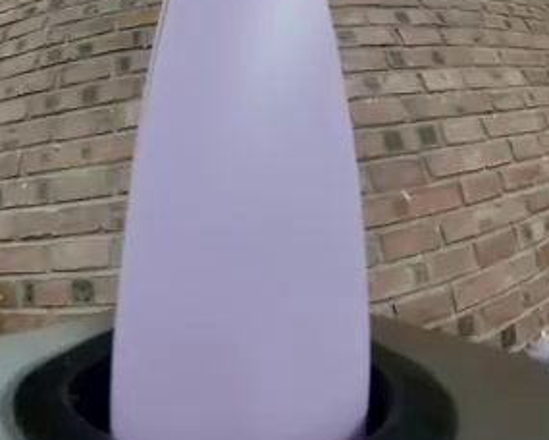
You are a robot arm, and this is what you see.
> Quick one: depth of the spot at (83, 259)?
0.418 metres
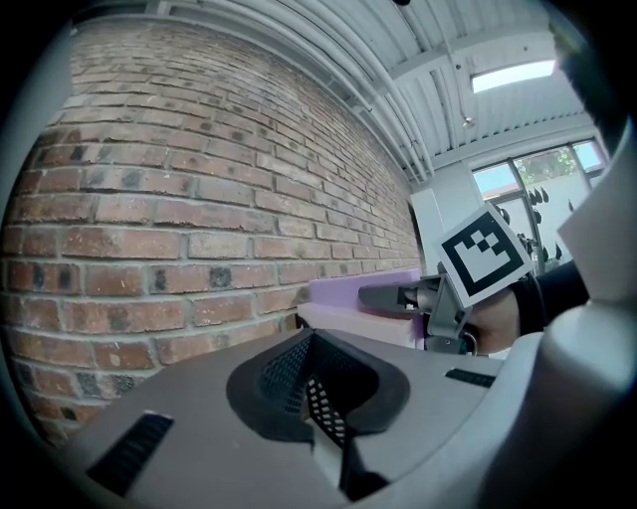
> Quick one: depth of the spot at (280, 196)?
0.371 metres
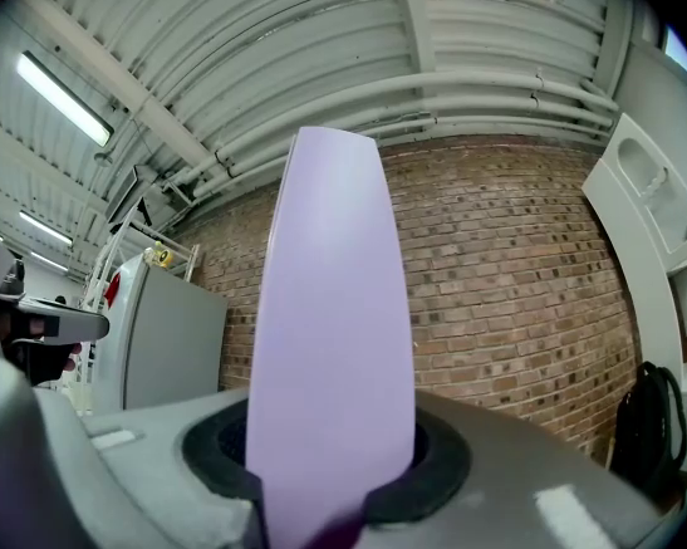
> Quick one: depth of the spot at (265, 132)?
1.070 metres
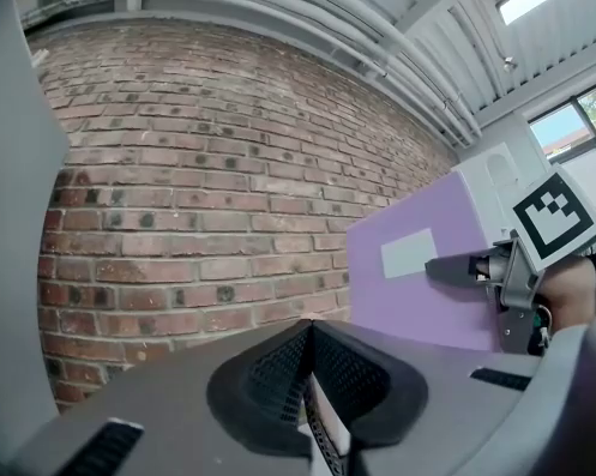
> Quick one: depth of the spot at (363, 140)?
0.823 metres
